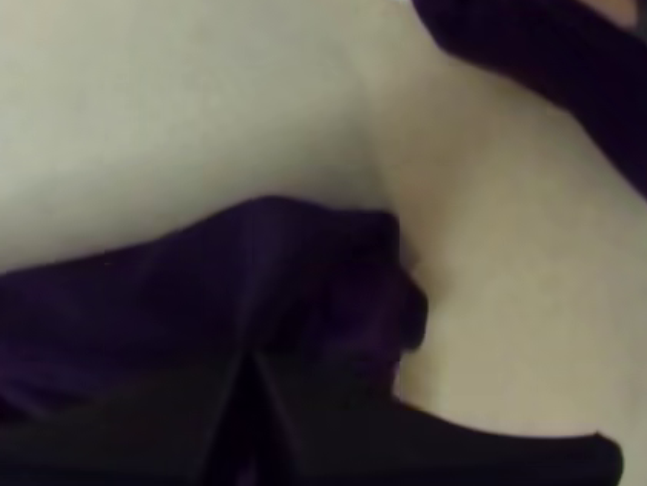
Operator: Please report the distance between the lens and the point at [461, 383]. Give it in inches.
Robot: 7.4
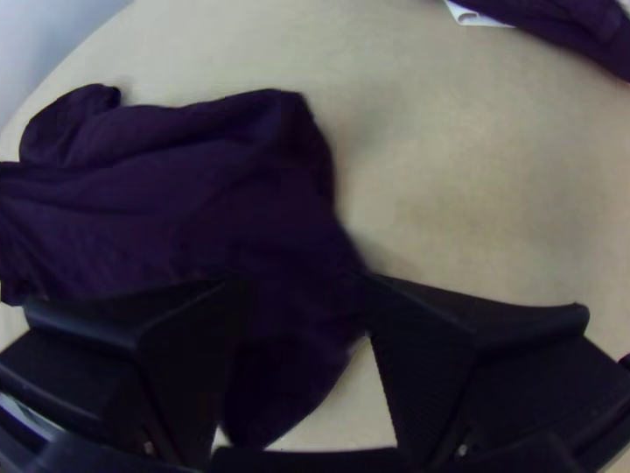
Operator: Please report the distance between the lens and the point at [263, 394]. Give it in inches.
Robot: 6.3
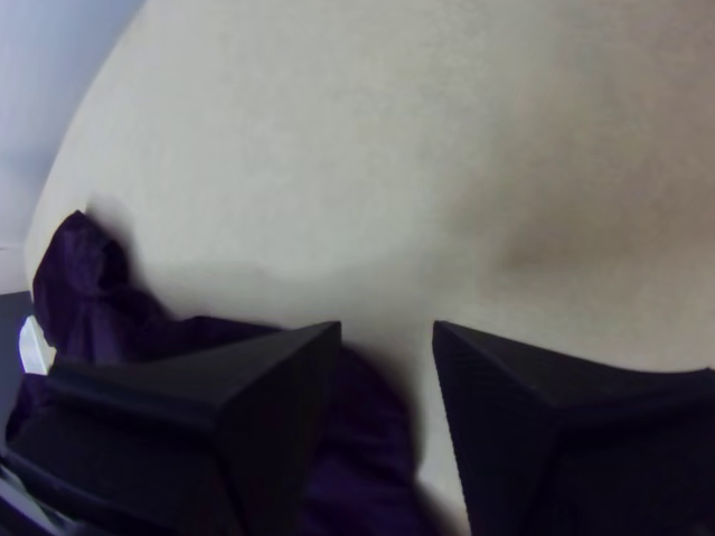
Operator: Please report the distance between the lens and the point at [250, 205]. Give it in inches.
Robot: 7.3
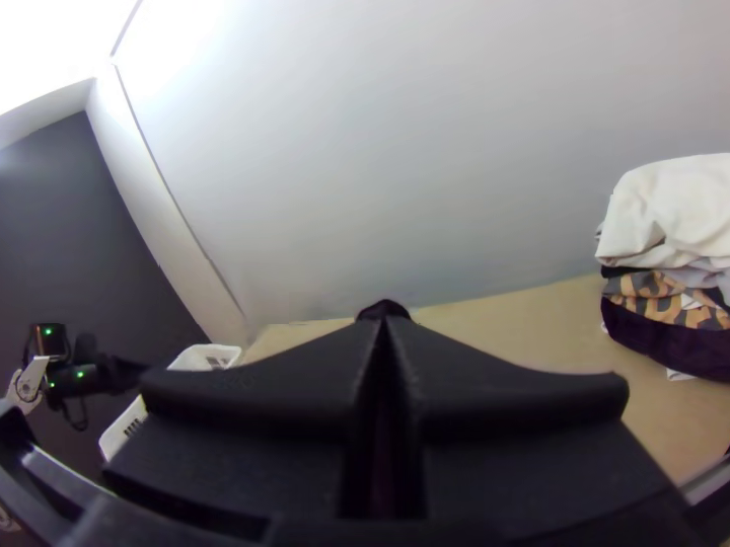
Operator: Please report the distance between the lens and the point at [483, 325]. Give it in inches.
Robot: 23.1
